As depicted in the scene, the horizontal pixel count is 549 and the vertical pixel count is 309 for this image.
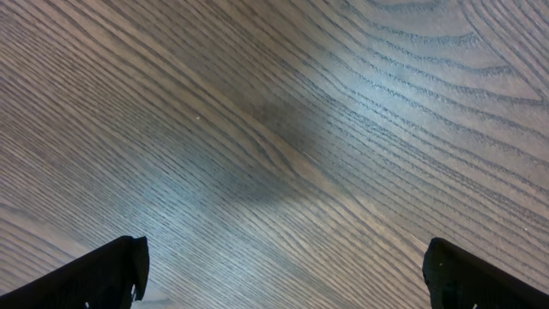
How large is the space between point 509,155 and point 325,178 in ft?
0.409

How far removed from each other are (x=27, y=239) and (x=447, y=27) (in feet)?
1.090

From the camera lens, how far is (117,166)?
0.196 metres

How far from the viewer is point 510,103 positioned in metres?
0.176

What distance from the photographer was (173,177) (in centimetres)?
19.7

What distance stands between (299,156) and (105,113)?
0.133 metres

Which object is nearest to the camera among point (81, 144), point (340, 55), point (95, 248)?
point (340, 55)

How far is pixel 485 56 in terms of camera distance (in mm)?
169

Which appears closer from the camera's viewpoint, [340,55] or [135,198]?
[340,55]

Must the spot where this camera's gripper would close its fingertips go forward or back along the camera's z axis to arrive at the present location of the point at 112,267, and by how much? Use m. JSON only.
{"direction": "back", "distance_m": 0.017}

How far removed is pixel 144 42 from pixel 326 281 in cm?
21.3

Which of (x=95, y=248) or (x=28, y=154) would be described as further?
(x=95, y=248)

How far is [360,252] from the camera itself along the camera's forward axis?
210 millimetres

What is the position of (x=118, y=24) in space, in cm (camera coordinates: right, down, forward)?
(-9.6, -8.0, 17.0)

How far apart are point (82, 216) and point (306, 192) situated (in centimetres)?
16.9

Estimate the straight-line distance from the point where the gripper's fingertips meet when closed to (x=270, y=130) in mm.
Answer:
103

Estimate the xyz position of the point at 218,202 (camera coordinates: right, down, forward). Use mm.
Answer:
(-41, 34, 201)

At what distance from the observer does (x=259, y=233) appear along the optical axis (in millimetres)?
207

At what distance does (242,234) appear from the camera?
0.208 metres

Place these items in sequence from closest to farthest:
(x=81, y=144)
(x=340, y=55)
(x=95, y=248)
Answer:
1. (x=340, y=55)
2. (x=81, y=144)
3. (x=95, y=248)

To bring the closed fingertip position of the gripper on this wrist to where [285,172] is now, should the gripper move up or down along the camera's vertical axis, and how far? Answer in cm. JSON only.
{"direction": "up", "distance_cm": 2.1}

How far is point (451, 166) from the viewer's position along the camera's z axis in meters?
0.189

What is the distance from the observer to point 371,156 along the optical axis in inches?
7.42

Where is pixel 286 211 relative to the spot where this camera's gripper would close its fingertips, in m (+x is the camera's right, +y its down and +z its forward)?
(0.009, 0.007, 0.106)

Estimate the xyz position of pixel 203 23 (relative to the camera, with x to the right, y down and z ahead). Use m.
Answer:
(-0.044, -0.080, 0.168)

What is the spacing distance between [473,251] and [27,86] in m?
0.334
